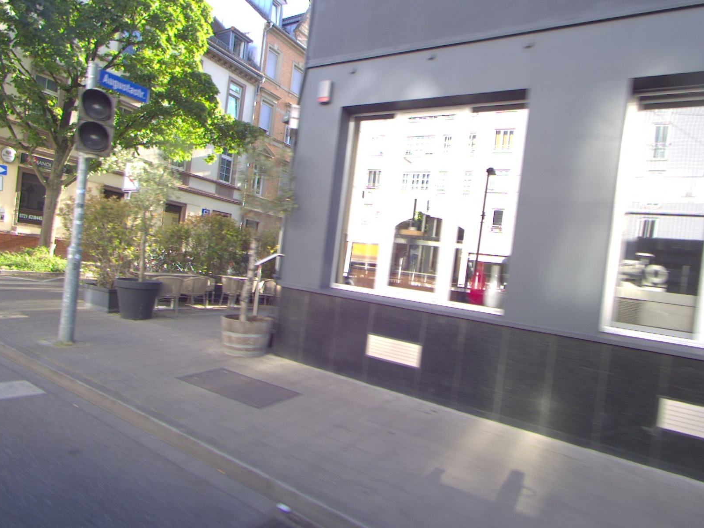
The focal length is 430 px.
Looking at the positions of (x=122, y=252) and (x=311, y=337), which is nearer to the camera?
(x=311, y=337)

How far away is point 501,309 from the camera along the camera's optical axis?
16.3 feet

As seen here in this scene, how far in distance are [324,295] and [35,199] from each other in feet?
76.7

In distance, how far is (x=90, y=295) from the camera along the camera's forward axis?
860 centimetres

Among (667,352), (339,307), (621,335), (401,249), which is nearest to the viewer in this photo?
(667,352)

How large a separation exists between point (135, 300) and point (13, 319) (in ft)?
5.74

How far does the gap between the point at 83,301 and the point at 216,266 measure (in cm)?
370

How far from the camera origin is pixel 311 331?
5.74m

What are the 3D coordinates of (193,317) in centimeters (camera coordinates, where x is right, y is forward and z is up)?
(-319, 889, -104)

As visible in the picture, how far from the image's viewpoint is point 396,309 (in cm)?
504

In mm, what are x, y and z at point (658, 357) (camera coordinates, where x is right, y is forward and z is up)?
(2700, 3689, -795)

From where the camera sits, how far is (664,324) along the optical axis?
4.05 metres

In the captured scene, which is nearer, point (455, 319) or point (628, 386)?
point (628, 386)

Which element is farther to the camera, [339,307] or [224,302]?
[224,302]

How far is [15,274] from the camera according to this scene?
12.8 meters

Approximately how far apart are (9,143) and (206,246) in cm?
813

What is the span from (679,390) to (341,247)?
160 inches

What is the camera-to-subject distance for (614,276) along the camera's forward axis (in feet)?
14.2

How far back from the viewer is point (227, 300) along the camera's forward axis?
485 inches

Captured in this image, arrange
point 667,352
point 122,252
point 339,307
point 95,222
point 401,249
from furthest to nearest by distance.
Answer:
point 401,249 > point 122,252 > point 95,222 > point 339,307 > point 667,352

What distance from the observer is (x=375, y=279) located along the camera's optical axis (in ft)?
18.8

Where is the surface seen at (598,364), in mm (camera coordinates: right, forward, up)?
(2279, 3907, -896)

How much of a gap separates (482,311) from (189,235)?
8.59 metres
